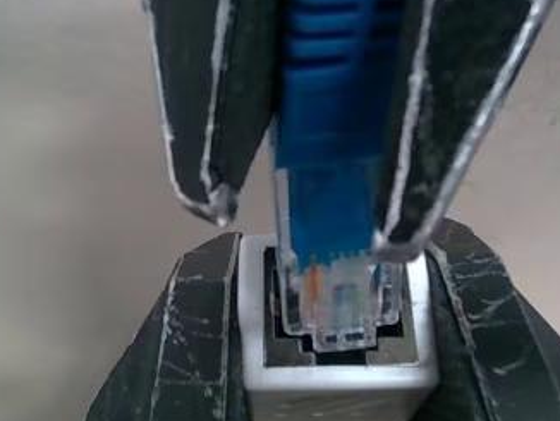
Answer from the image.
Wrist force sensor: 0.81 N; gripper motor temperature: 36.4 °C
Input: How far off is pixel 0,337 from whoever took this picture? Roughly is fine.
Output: ~99 millimeters
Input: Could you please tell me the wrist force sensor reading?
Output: 0.81 N
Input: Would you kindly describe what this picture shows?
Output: A blue network-style cable with a clear plastic plug is held at the opening of a white-rimmed socket, with scuffed black gripper parts around them.
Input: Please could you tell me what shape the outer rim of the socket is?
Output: The outer rim is roughly square.
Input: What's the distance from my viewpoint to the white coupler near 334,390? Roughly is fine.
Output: ~73 millimeters
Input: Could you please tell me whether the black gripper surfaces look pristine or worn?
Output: Worn and scratched
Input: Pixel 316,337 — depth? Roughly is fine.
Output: ~74 millimeters
